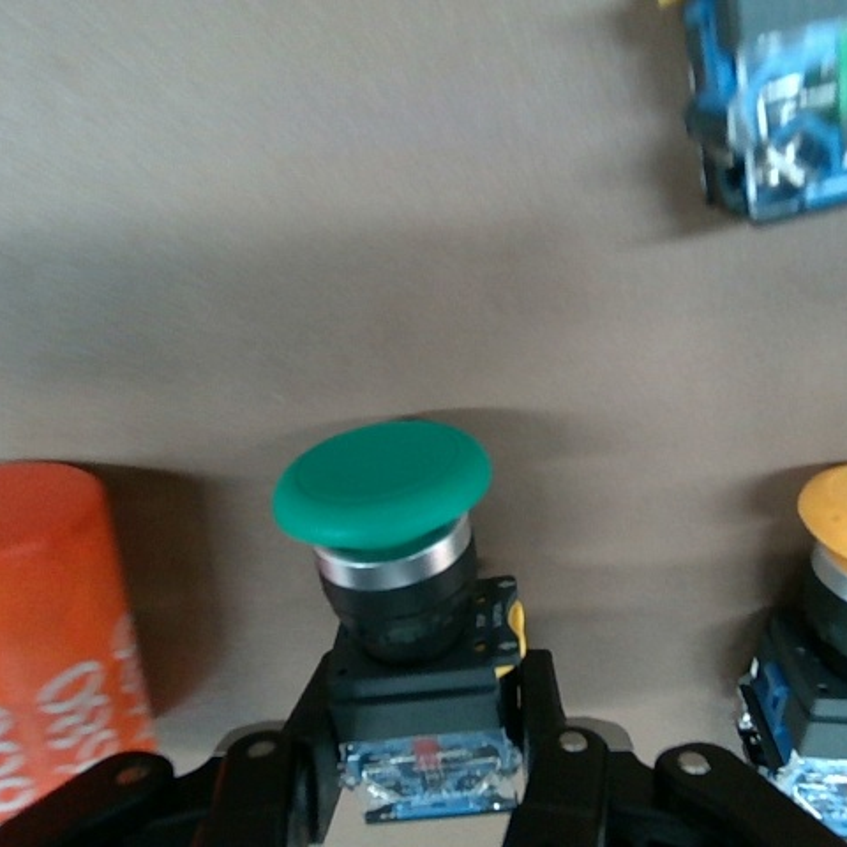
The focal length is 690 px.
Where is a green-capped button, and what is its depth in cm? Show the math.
Pixel: (378, 486)
Endpoints: (278, 520), (484, 451)
Apparent span = sqrt((484 - 278)^2 + (520 - 451)^2) = 217 px
Real span ≈ 3.9 cm
Distance from the camera = focal length * real span / apparent span = 690 * 3.9 / 217 = 12.4 cm
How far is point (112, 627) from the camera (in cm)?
14.4
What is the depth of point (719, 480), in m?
0.148
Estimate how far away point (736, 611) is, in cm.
16.1
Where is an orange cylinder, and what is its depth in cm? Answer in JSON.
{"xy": [29, 689], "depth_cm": 12.8}
